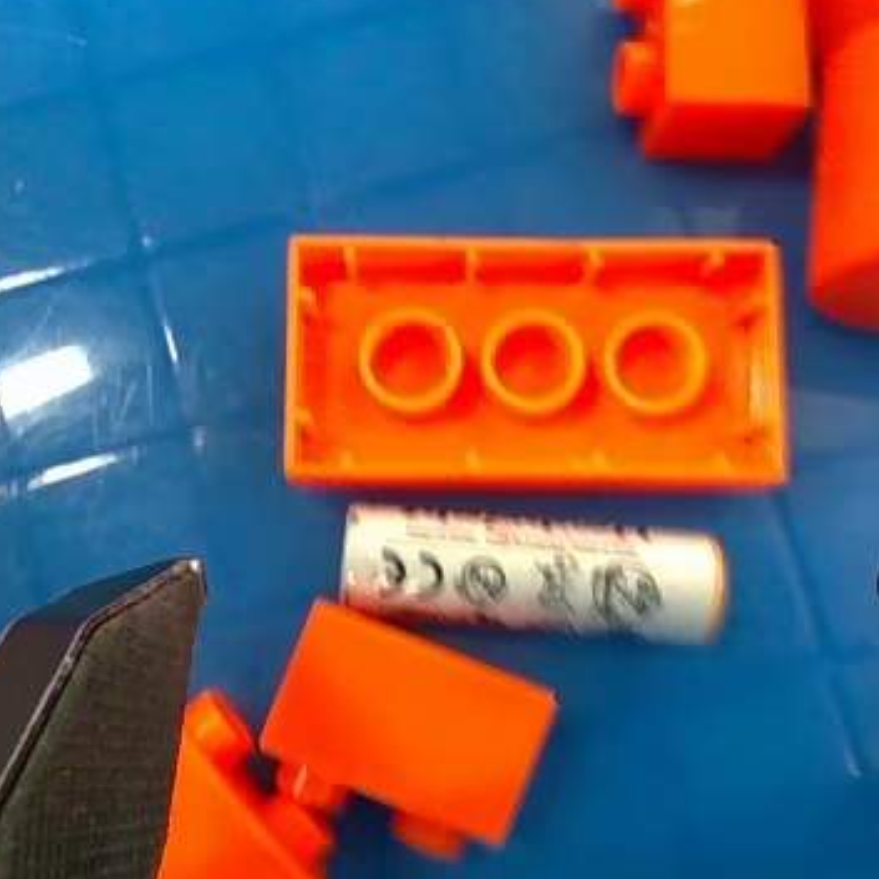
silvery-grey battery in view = yes
